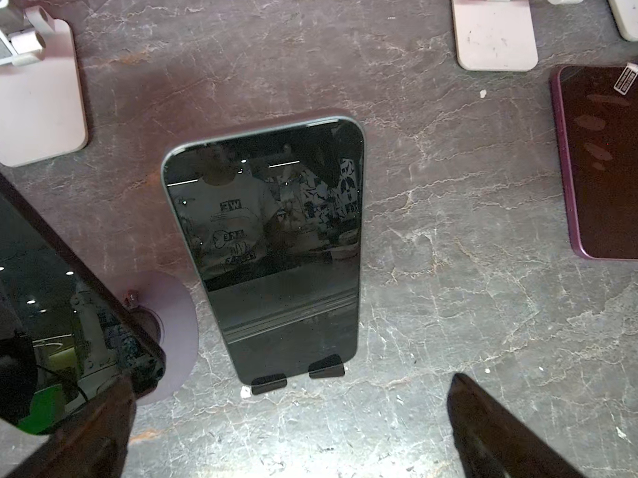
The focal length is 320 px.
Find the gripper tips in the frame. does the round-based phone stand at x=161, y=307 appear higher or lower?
Higher.
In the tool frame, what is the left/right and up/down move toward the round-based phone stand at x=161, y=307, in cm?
Left: 9.2 cm / down: 7.1 cm.
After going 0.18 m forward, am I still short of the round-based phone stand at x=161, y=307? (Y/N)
N.
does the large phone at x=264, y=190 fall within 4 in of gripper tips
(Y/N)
Y.
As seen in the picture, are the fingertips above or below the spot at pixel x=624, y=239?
Below.
